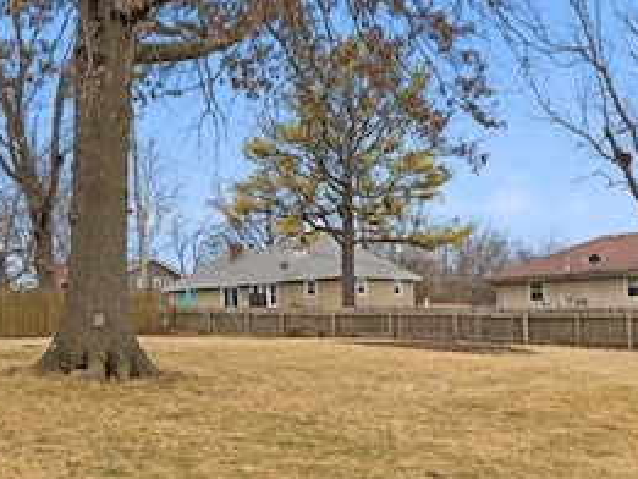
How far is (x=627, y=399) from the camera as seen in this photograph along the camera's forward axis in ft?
33.9

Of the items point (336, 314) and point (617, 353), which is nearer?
point (617, 353)

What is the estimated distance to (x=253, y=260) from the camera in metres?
42.2

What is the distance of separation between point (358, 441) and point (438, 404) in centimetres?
240

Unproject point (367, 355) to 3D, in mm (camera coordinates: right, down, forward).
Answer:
(786, 1963, 14359)

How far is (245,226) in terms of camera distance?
140 feet

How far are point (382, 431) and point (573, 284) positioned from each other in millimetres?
30423

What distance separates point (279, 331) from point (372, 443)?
18.9 meters

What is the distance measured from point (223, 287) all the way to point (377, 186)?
44.7ft

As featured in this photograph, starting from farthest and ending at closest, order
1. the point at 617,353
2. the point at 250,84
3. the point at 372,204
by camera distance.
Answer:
the point at 372,204 → the point at 617,353 → the point at 250,84

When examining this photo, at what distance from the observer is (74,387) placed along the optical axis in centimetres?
775

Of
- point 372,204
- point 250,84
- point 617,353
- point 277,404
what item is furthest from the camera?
point 372,204

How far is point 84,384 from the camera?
25.8 ft

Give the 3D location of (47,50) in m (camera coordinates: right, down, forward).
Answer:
(-3.65, -2.54, 11.00)

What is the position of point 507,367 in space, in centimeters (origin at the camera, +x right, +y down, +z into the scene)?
(290, 201, 1354)

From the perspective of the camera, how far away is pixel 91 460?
5.42m

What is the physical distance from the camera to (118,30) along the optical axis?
336 inches

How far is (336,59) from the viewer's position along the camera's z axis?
8.31 meters

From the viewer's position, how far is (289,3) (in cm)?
764

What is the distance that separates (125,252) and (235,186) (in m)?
24.5

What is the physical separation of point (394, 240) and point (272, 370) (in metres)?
21.9

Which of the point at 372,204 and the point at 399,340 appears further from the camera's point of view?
the point at 372,204
